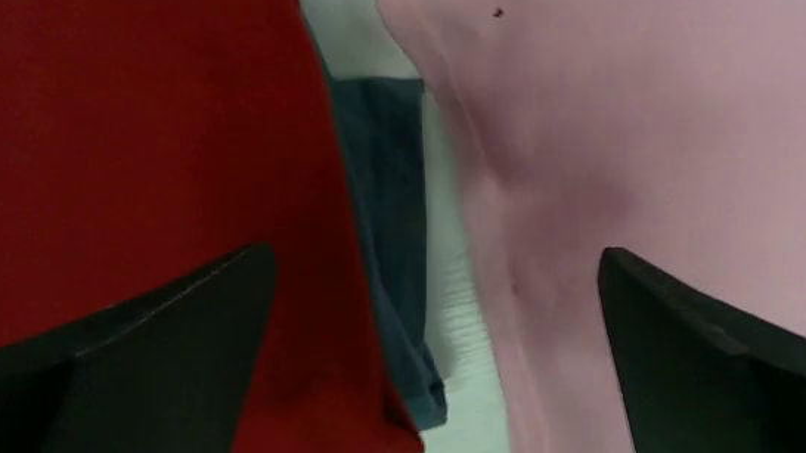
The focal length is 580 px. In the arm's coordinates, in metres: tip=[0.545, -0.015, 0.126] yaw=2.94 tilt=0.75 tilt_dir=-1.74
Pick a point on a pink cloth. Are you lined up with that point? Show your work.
Pink cloth: at (685, 78)
Where the gripper would land if it went straight down: (453, 198)
Gap right in the image ≈ 0.095 m
Gap up in the image ≈ 0.050 m
Image right, in the arm's axes = (cos(yaw), sin(yaw)) = (cos(2.94), sin(2.94)) = (-0.980, 0.200)
Image up, in the arm's axes = (-sin(yaw), cos(yaw)) = (-0.200, -0.980)
Move = gap right · image right + gap up · image up = 0.095 · (-0.980, 0.200) + 0.050 · (-0.200, -0.980) = (-0.103, -0.030) m
Goal = tip + move = (0.545, -0.015) + (-0.103, -0.030) = (0.442, -0.045) m
Distance to move = √((-0.103)² + (-0.030)²) = 0.107 m
Lined up (within 0.02 m)? 0.107 ≥ 0.02, so no
